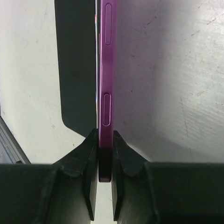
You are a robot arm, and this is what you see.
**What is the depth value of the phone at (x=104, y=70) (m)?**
0.095 m.

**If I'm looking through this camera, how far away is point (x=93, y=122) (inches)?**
6.9 in.

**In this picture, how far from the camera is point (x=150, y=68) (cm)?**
12.8 cm.

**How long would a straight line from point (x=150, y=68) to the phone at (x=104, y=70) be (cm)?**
4.6 cm.

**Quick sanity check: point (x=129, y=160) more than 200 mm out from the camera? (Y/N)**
N.

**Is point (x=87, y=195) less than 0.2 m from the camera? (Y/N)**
Y.

